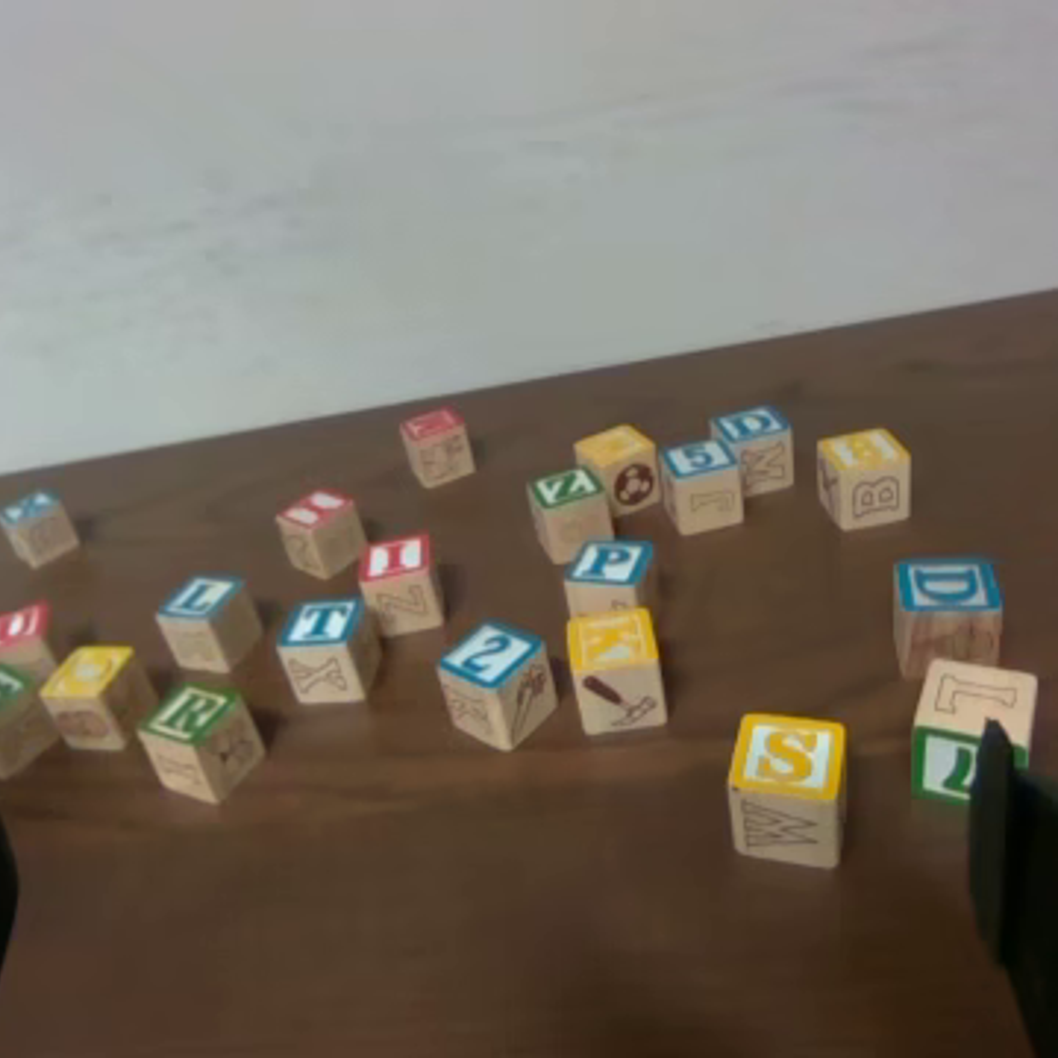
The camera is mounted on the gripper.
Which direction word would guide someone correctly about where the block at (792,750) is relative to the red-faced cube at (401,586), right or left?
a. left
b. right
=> b. right
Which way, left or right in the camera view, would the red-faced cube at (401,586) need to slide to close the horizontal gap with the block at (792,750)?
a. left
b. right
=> b. right
